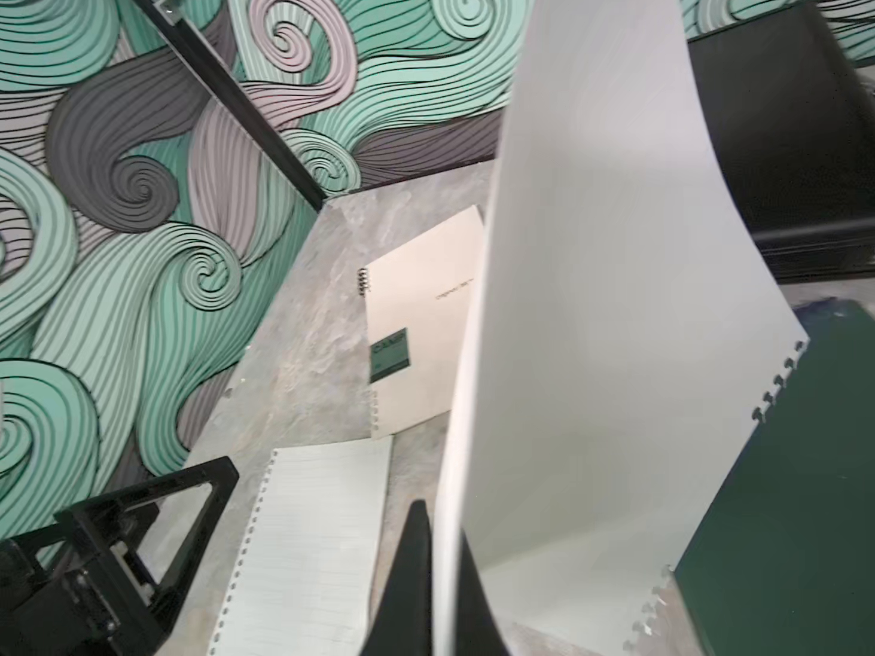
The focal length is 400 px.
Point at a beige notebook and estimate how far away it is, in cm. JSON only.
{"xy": [418, 283], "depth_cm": 53.6}
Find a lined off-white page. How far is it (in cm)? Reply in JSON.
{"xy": [294, 607], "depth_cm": 36.9}
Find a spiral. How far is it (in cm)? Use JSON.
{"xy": [330, 164], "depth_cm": 79.2}
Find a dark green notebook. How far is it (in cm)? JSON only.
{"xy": [837, 557], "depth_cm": 23.4}
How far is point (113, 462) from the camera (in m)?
0.55
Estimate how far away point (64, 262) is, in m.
0.51
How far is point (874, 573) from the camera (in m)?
0.23
